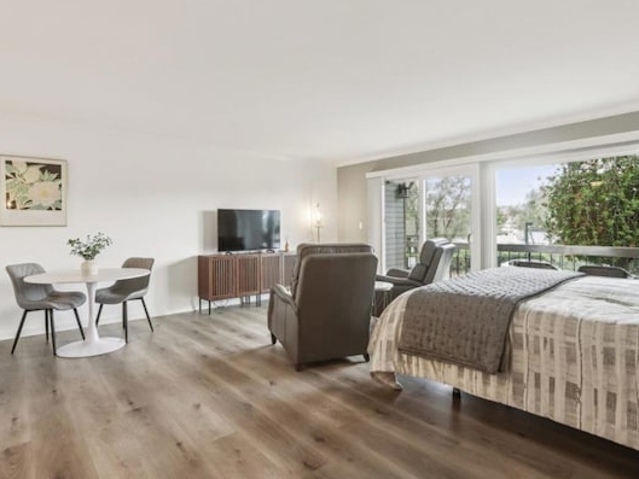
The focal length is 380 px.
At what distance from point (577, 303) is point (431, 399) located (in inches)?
41.9

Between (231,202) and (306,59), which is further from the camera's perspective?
(231,202)

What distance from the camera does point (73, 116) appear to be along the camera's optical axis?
4.01m

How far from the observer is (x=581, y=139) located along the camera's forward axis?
4.30 meters

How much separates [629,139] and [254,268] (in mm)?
4496

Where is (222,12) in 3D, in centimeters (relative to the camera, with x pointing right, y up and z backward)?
(-55, 129, -213)

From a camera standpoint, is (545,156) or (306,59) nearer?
(306,59)

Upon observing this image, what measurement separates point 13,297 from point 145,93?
2667 millimetres

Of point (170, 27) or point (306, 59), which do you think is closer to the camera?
point (170, 27)

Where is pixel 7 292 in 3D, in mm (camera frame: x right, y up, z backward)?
(-3307, -563, -3931)

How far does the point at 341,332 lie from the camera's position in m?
3.15

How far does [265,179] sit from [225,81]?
298 cm

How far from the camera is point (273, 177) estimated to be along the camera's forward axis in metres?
6.20

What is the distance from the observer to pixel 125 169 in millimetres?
4656

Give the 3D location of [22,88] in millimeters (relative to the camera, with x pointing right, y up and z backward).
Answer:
(-2568, 1304, -3182)

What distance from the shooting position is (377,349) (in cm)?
270

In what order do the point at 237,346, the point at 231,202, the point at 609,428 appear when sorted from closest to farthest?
the point at 609,428
the point at 237,346
the point at 231,202

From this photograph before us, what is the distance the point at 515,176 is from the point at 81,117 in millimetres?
5186

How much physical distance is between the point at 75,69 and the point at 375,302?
12.0 feet

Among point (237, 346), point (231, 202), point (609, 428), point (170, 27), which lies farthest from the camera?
point (231, 202)

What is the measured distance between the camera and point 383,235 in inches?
252

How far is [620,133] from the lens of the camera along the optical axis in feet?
13.3

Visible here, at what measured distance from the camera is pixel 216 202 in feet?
18.1
